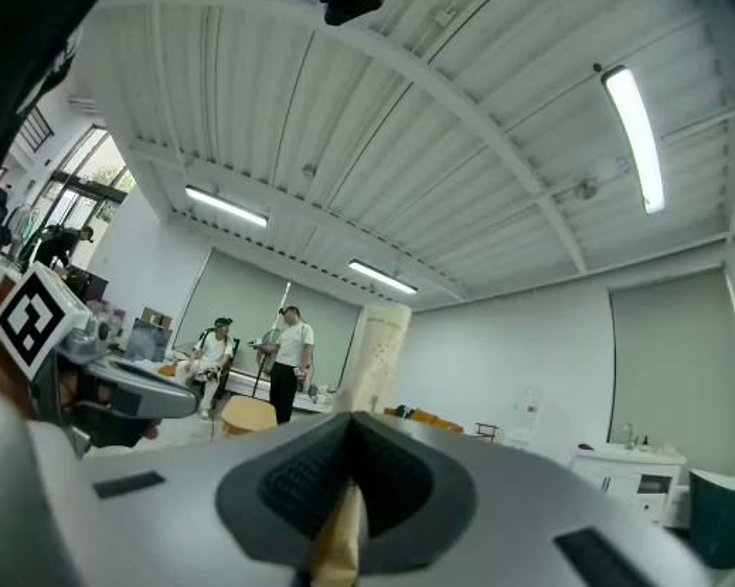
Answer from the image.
**Question:** Compare the depth of the spot at <299, 229> and the tube near <375, 355>; which is closer to the camera?
**Answer:** the tube near <375, 355>

**Question:** The spot at <329, 304> or the spot at <419, 395>, which one's closer?
**Answer:** the spot at <419, 395>

**Question:** From the camera, how far is the spot at <480, 309>?
**Answer:** approximately 11.6 ft

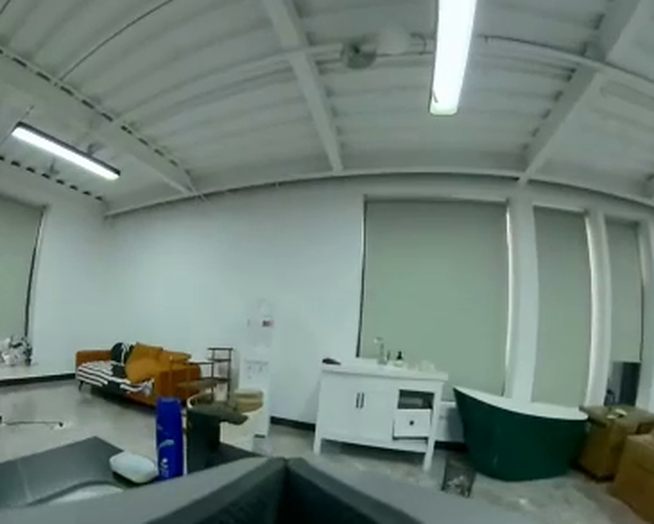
**Question:** Compare the depth of the spot at <353, 411> and the spot at <339, 153>; which is closer to the camera?
**Answer:** the spot at <353, 411>

**Question:** The spot at <402, 275> or the spot at <454, 115>, which one's closer?
**Answer:** the spot at <454, 115>

**Question:** From the camera, how far is the spot at <219, 146>?
**Answer:** approximately 9.1 ft

